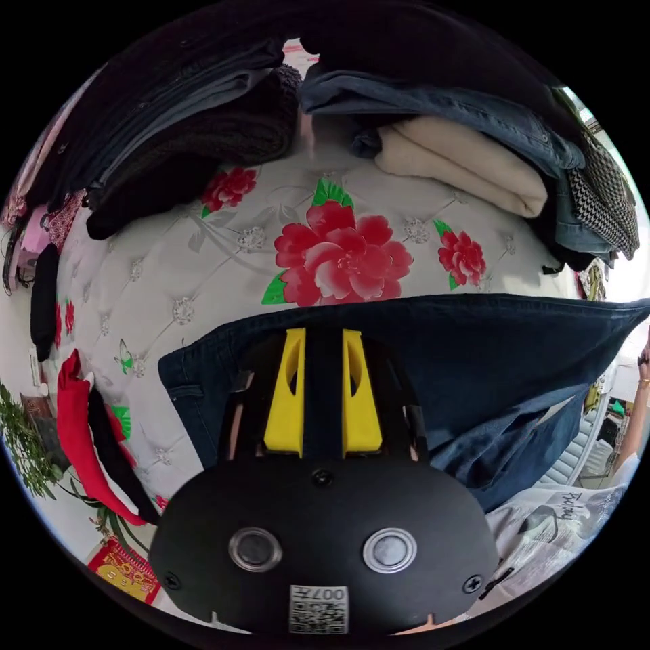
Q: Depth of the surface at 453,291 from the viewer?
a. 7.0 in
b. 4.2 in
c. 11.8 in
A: a. 7.0 in
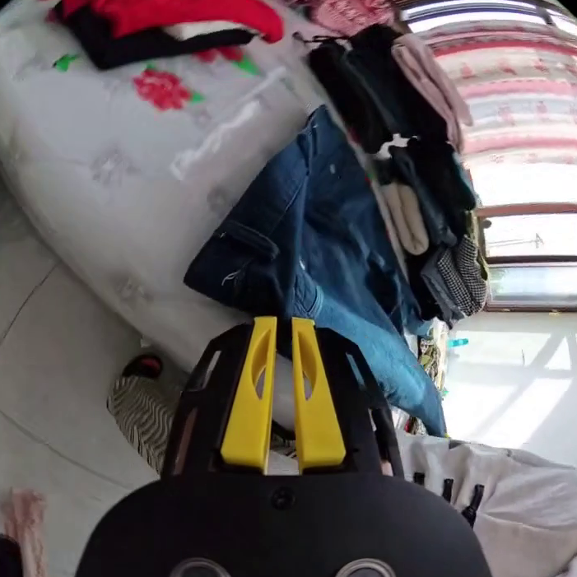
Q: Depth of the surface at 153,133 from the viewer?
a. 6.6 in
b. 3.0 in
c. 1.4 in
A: a. 6.6 in
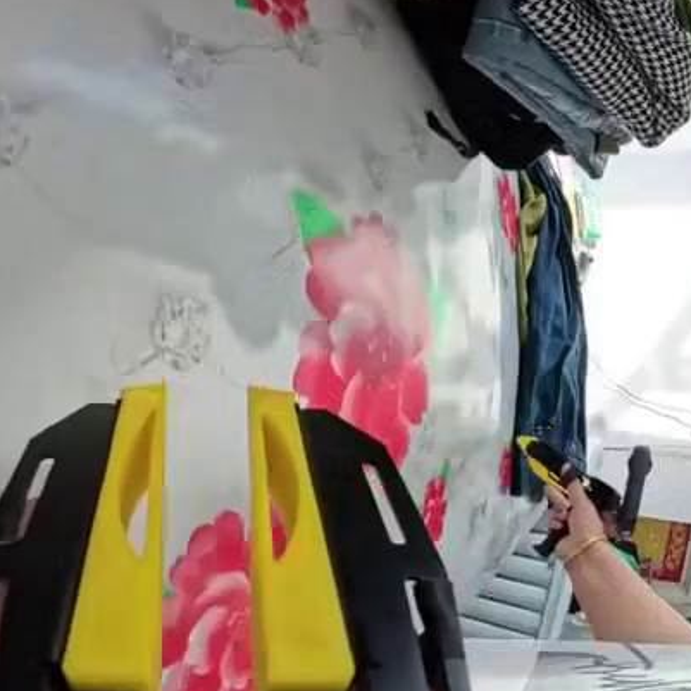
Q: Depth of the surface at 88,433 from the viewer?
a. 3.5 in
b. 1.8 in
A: a. 3.5 in
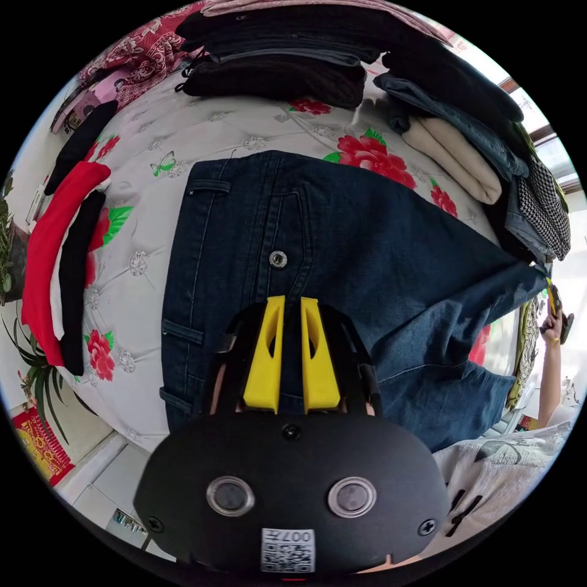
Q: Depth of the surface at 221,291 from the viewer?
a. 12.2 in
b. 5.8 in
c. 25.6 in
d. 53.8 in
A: b. 5.8 in
